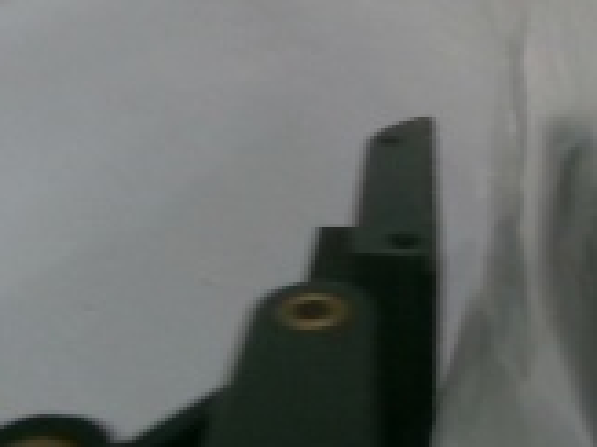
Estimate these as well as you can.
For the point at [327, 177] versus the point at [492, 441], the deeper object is the point at [327, 177].
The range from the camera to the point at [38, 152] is 0.142 m.
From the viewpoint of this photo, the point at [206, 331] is 0.130 m away.
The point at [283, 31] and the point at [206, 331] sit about 0.063 m from each other.
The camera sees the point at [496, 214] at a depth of 0.125 m.
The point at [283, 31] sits 0.158 m from the camera.
